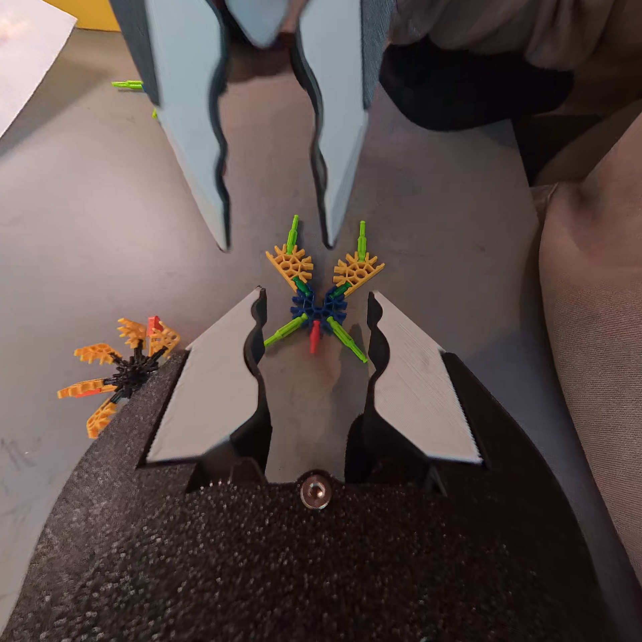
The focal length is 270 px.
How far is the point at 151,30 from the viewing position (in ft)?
0.32

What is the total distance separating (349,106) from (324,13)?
0.098 ft

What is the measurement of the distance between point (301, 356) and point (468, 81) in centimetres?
28.6

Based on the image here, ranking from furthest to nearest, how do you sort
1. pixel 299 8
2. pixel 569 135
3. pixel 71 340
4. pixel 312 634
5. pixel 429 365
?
pixel 569 135 → pixel 71 340 → pixel 299 8 → pixel 429 365 → pixel 312 634

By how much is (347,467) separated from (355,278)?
0.386 ft

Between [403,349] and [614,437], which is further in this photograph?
[614,437]

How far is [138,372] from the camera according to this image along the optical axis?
143mm

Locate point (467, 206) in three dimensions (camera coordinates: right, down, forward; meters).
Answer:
(0.118, -0.092, 0.217)

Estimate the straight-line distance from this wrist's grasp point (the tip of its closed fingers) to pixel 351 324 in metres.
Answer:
0.04

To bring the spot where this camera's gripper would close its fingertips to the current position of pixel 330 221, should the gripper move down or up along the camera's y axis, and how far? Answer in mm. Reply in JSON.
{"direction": "up", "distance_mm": 39}

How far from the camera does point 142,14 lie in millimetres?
96

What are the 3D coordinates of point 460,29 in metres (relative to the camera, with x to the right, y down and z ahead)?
(0.107, -0.223, 0.206)

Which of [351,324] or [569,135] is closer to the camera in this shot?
[351,324]

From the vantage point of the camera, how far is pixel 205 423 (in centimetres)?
6.9

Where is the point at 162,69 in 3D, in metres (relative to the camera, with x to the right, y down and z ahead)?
(-0.061, -0.097, 0.104)

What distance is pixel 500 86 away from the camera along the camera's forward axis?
24.0 cm

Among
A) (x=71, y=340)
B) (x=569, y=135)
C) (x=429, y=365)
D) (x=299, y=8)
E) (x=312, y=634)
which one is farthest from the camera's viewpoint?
(x=569, y=135)

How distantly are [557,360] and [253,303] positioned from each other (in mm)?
184

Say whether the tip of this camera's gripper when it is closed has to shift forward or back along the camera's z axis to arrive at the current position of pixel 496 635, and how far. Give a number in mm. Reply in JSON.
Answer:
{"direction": "back", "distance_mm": 116}

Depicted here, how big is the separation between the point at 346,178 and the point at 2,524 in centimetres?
25.1

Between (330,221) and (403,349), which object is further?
(330,221)

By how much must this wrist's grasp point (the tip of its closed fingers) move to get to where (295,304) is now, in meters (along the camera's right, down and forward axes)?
(-0.018, 0.003, 0.033)

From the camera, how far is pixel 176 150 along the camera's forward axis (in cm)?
12.0

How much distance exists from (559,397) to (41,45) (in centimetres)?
49.4

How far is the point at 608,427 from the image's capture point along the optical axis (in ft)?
0.45

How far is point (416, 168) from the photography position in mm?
231

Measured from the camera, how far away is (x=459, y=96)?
236mm
